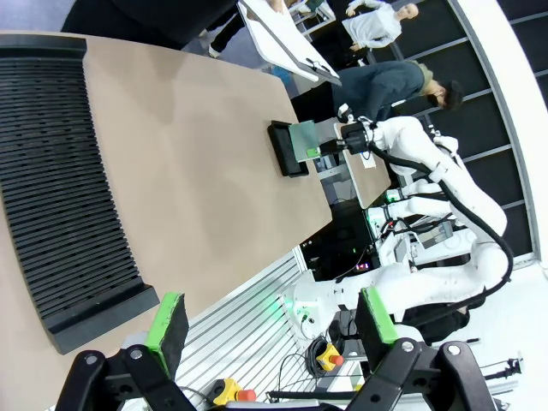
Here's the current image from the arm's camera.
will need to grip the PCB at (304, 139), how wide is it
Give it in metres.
0.081 m
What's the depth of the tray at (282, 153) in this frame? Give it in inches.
37.0 in
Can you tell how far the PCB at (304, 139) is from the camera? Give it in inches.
37.8 in
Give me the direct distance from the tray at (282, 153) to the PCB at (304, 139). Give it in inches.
3.5 in
